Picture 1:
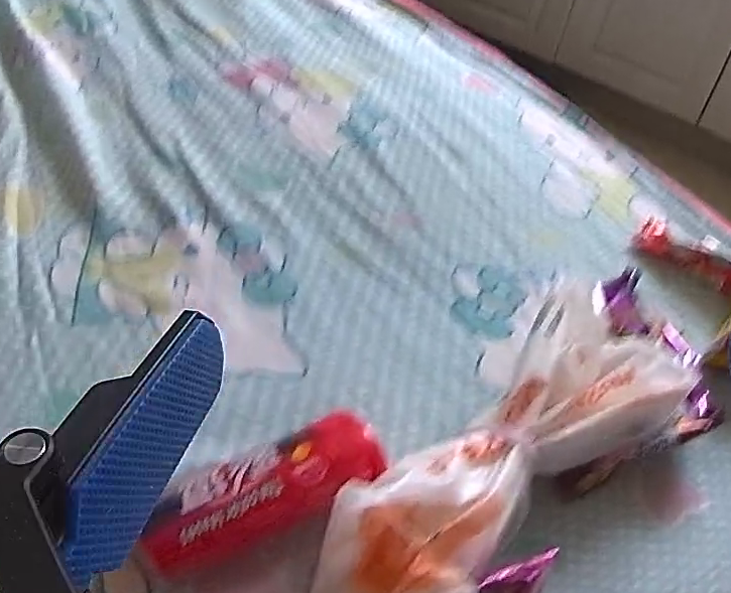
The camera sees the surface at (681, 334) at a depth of 30.6 cm.
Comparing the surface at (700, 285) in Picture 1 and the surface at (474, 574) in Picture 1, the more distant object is the surface at (700, 285) in Picture 1.
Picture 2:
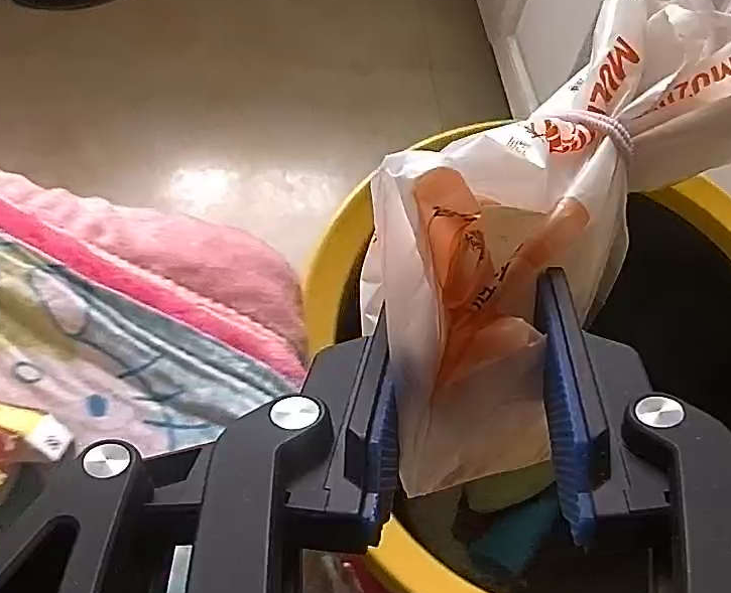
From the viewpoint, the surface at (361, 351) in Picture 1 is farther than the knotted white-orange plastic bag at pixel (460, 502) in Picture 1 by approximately 9.0 cm.
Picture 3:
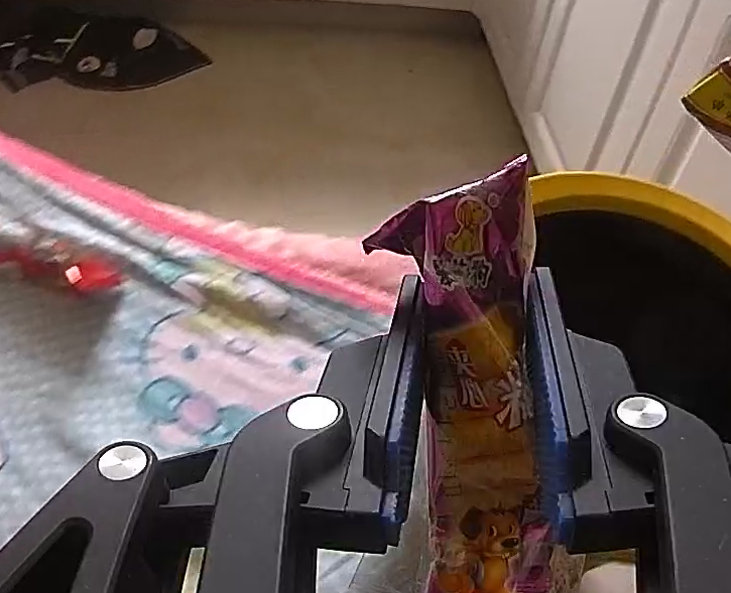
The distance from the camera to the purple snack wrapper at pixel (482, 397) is 10.8 cm.
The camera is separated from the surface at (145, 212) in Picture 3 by 29.9 cm.
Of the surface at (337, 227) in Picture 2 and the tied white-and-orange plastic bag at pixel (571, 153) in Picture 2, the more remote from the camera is the surface at (337, 227) in Picture 2.
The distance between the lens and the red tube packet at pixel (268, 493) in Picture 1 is 20.1 cm.
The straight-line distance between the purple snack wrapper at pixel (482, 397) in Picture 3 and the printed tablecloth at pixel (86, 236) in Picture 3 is 23.7 cm.
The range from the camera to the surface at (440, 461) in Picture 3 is 11.1 cm.
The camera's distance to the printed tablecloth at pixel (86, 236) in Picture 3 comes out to 28.1 cm.
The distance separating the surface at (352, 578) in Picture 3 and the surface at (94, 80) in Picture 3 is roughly 131.7 cm.
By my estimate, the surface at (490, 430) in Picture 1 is 21.7 cm from the camera.
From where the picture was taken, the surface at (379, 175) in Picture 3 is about 116.2 cm away.
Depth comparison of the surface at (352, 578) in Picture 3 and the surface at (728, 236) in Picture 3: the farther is the surface at (728, 236) in Picture 3.
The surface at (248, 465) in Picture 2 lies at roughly 7.7 cm from the camera.
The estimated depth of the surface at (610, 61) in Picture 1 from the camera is 138.3 cm.
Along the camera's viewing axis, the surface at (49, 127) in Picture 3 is 114.6 cm out.
